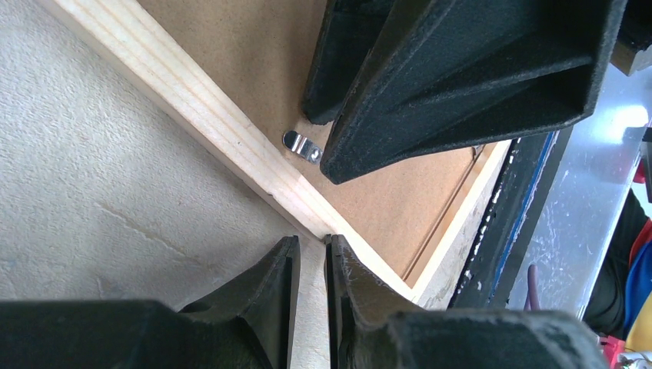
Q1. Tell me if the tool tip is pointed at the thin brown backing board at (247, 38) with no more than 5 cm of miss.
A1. nope

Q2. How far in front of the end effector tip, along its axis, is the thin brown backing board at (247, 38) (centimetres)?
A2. 3.5 cm

